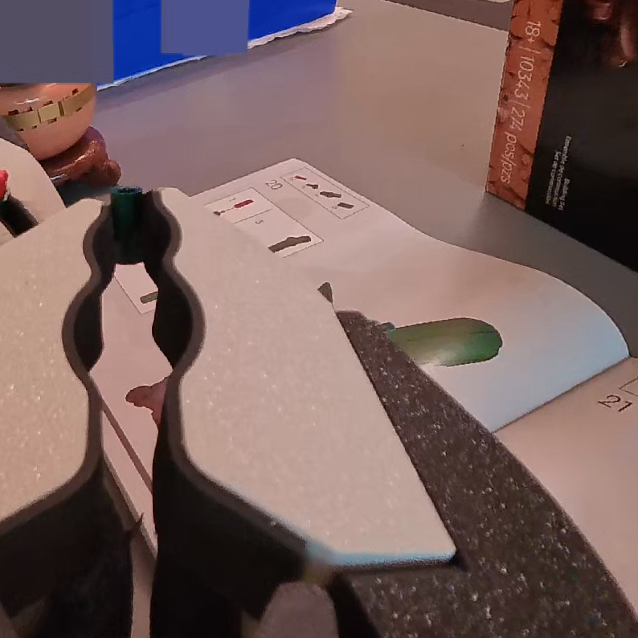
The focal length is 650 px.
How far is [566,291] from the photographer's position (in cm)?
26.9

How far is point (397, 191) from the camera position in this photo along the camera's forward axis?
35.2cm

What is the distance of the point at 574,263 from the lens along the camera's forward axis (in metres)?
0.307

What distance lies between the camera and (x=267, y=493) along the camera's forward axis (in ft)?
0.237

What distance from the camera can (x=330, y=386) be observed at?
0.087m

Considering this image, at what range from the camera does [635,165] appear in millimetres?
281

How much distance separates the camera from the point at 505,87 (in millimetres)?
315

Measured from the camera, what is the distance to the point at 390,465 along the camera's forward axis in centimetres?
7.9
